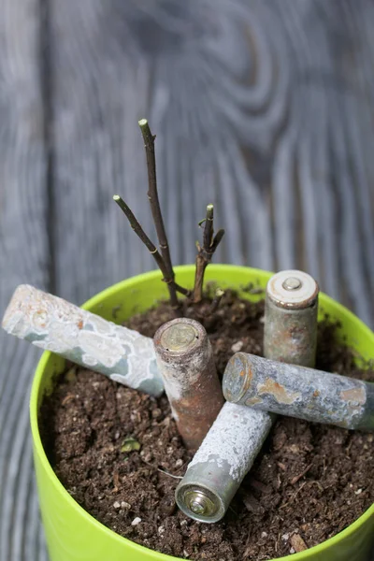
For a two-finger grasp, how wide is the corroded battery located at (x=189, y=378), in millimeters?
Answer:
Somewhere near 15 mm.
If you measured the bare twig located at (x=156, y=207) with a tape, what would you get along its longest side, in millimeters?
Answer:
I'd guess 55 mm.
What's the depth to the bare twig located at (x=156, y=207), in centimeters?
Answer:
The bare twig located at (x=156, y=207) sits about 35.9 cm away.
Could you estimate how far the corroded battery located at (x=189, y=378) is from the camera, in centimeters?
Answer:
Looks like 34.9 cm.
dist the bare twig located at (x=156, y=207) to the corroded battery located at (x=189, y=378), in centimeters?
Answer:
That's roughly 5.2 cm.
